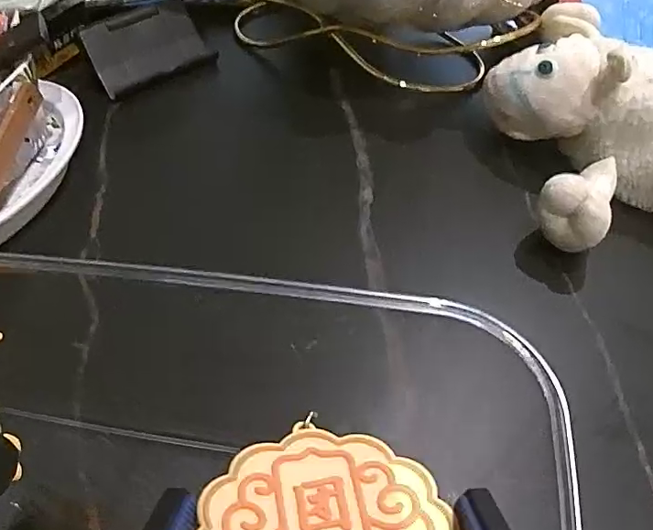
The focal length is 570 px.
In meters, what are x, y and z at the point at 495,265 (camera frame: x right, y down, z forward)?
(0.094, -0.002, 0.305)

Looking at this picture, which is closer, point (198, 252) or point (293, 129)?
point (198, 252)

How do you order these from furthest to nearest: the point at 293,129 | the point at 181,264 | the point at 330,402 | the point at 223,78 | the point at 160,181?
1. the point at 223,78
2. the point at 293,129
3. the point at 160,181
4. the point at 181,264
5. the point at 330,402

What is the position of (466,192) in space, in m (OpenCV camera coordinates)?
(0.088, -0.047, 0.347)

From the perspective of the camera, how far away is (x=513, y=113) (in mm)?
359

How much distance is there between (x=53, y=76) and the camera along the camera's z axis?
1.415 feet

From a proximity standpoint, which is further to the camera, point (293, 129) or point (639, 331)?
point (293, 129)

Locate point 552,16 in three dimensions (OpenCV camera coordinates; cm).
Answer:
(17.6, -20.2, 39.1)

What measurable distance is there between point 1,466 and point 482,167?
33.1 centimetres

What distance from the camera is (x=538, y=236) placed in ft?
1.063

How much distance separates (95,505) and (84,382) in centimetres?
6.0

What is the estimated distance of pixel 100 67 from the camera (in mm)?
398

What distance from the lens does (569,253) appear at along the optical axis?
0.317m

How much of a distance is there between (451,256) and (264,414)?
0.140 metres

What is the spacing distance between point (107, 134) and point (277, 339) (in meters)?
0.217

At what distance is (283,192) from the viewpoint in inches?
13.10

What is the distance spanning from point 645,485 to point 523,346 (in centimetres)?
13.7

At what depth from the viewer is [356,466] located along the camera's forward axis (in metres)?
0.117

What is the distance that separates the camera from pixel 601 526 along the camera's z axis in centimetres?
20.1

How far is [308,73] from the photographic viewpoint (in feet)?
1.444

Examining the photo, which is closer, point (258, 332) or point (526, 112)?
point (258, 332)

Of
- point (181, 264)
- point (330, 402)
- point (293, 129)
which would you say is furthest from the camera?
point (293, 129)

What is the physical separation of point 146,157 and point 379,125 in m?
0.161
